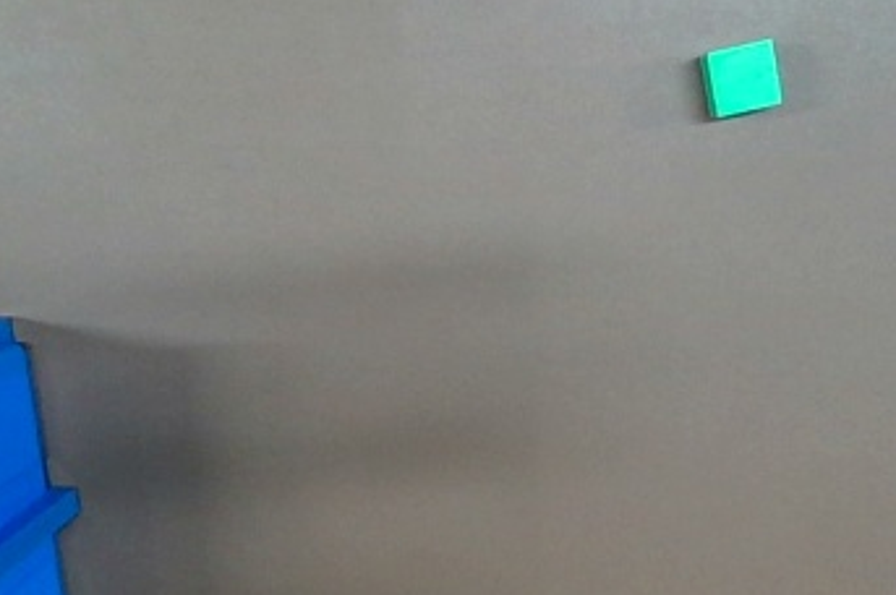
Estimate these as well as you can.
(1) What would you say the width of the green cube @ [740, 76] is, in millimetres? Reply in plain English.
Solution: The span of the green cube @ [740, 76] from edge to edge is 40 mm.
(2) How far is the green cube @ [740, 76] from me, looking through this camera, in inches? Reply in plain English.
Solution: The z-distance from the camera to the green cube @ [740, 76] is 21.5 in.
